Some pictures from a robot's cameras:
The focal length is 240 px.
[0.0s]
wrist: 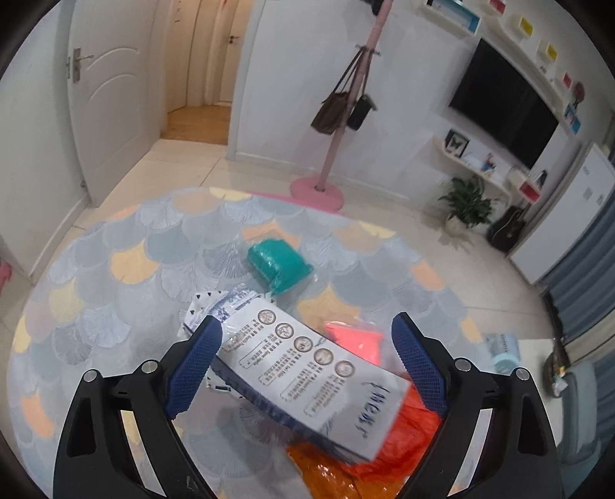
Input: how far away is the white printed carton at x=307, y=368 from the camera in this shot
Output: 11.1 cm.
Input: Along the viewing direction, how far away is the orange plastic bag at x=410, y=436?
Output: Looks like 11.0 cm.
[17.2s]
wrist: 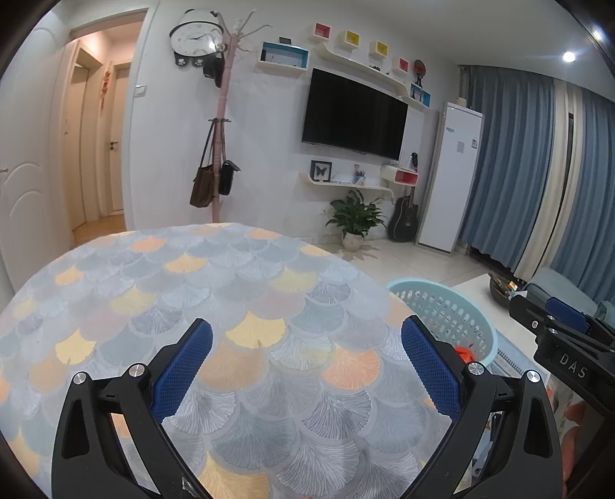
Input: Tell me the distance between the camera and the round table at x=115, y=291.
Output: Roughly 21.0 cm from the viewpoint.
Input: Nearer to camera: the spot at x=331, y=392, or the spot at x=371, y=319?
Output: Pretty sure it's the spot at x=331, y=392.
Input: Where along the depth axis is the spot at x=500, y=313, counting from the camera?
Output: Depth: 81.7 cm.
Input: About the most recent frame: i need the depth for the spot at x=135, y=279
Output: It's roughly 23.5 cm from the lens.
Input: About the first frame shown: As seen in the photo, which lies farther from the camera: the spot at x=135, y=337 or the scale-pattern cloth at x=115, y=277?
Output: Looks like the scale-pattern cloth at x=115, y=277.
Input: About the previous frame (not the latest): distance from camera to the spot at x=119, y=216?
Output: I'd estimate 20.8 cm.
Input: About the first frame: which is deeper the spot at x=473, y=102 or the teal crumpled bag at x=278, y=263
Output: The spot at x=473, y=102 lies farther out.
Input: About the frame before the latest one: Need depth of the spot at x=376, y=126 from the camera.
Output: That's 136.4 cm.
